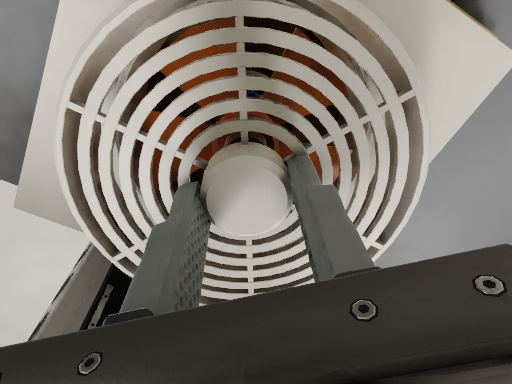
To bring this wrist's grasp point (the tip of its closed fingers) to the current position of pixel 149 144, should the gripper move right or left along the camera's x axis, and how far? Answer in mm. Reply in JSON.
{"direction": "left", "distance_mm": 41}

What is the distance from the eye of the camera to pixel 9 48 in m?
0.251

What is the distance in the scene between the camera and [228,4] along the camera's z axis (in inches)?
4.59

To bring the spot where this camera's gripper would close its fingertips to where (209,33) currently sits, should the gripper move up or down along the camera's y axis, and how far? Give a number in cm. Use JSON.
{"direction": "up", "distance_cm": 5.6}

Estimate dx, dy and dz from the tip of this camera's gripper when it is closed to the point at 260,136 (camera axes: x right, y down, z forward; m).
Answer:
(0.007, -0.030, 0.035)

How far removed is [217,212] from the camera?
5.60 inches

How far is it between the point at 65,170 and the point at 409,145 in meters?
0.158

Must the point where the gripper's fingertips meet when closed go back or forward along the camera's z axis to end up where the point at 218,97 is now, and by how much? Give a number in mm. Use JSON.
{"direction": "forward", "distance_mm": 45}

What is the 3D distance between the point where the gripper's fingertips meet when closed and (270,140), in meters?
0.053

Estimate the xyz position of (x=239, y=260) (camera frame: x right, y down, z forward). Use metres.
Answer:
(-0.009, 0.036, 0.174)

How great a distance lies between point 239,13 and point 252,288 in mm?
134

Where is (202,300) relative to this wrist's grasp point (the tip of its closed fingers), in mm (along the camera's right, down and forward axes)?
(-27, 63, 38)

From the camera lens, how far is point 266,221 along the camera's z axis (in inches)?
5.73

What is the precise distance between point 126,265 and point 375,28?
0.519 feet

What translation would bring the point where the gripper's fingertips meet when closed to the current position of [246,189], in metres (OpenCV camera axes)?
(0.000, 0.000, -0.015)

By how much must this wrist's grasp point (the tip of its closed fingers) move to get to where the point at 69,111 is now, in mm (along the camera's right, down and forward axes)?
(-72, -31, -16)

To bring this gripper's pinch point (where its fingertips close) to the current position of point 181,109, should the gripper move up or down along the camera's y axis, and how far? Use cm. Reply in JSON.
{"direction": "up", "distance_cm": 3.2}

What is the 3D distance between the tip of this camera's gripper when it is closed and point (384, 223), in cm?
7.1

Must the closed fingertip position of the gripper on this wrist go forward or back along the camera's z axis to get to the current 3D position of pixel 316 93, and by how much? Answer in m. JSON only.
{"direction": "forward", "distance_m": 0.049}

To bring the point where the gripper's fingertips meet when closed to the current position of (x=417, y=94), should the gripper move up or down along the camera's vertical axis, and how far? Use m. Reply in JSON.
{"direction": "up", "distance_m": 0.038}
